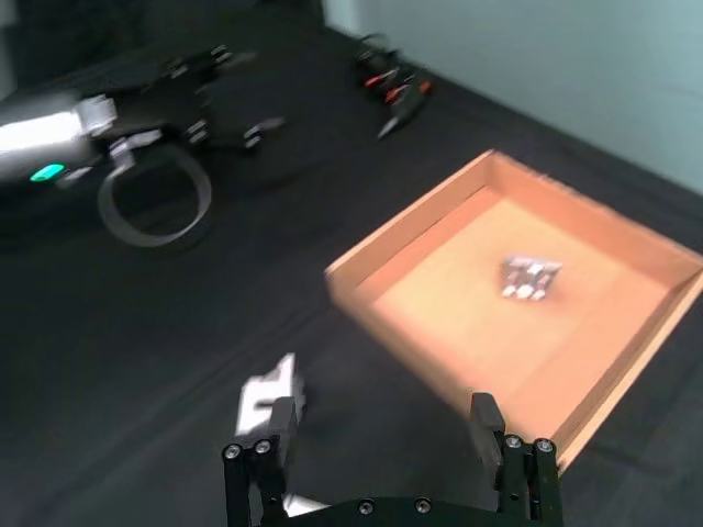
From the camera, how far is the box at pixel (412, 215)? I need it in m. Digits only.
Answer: 0.368
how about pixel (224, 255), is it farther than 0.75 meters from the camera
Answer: No
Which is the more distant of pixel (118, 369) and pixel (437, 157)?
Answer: pixel (437, 157)
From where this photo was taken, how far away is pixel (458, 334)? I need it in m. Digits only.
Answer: 0.329
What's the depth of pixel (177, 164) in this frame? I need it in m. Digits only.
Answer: 0.485
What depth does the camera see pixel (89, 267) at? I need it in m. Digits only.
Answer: 0.398
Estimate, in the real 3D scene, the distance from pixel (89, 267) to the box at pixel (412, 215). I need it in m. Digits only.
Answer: 0.299
